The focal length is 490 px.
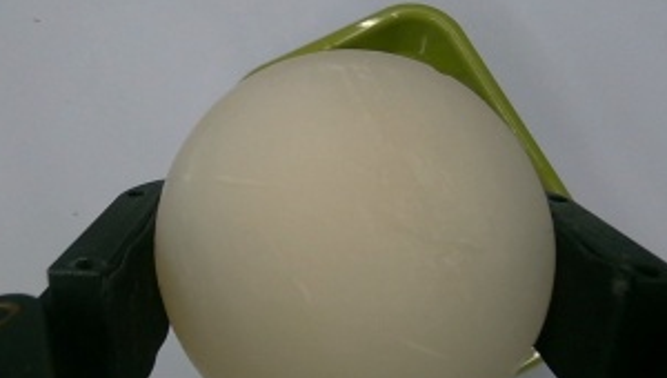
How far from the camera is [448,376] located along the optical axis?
2.73 inches

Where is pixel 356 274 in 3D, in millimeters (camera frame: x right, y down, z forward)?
(3, 12, 67)

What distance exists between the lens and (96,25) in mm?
214

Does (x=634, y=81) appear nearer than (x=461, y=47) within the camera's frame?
No

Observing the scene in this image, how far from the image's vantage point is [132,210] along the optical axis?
80 millimetres

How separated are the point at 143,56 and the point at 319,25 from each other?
8.1 cm

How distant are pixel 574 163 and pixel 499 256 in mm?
159

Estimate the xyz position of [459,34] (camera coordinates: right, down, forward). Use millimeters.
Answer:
(46, -58, 182)

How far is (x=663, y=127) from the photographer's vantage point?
214 millimetres

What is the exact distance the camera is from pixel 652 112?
0.216 metres

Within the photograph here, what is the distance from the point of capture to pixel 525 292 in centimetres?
7.5

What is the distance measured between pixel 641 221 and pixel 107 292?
0.685ft

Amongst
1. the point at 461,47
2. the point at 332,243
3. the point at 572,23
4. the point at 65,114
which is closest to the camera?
the point at 332,243

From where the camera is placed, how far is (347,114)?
0.070m

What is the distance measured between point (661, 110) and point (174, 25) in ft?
0.709

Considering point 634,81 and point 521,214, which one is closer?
point 521,214

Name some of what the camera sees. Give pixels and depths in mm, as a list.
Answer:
- cream ball (354, 241): 67 mm

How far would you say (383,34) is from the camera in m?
0.184
